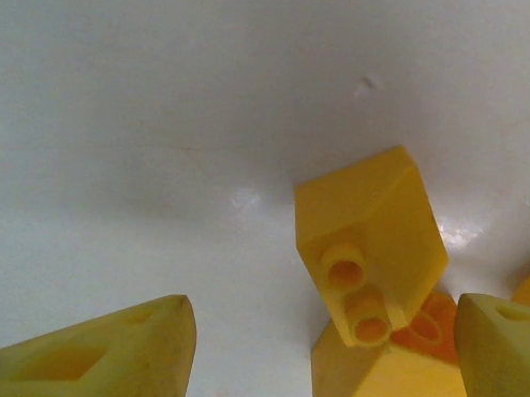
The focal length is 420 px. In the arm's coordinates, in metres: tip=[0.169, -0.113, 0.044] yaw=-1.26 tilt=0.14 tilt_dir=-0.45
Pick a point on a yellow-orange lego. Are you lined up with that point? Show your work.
Yellow-orange lego: pixel (370, 245)
Where the gripper would land: (324, 316)
Offset right in the image ≈ 0.011 m
Offset up in the image ≈ 0.017 m
Image right, in the arm's axes = (cos(yaw), sin(yaw)) = (cos(-1.26), sin(-1.26)) = (0.306, -0.952)
Image up, in the arm's axes = (-sin(yaw), cos(yaw)) = (0.952, 0.306)
Move = offset right * image right + offset up * image up = 0.011 * (0.306, -0.952) + 0.017 * (0.952, 0.306) = (0.020, -0.005) m
Target = tip + move = (0.169, -0.113) + (0.020, -0.005) = (0.189, -0.118) m
Distance to move = sqrt(0.020^2 + (-0.005)^2) = 0.021 m
Lined up (within 0.02 m)? 0.021 >= 0.02, so no
